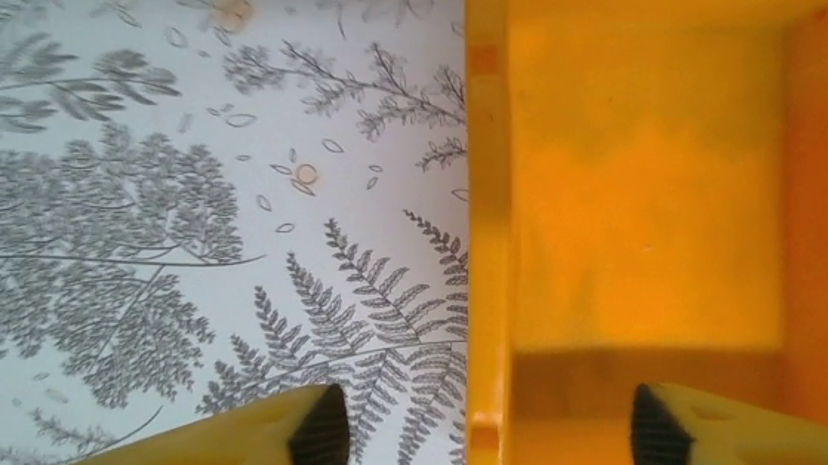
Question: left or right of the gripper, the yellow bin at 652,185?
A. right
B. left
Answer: A.

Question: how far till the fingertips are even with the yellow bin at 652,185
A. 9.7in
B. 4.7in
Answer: B.

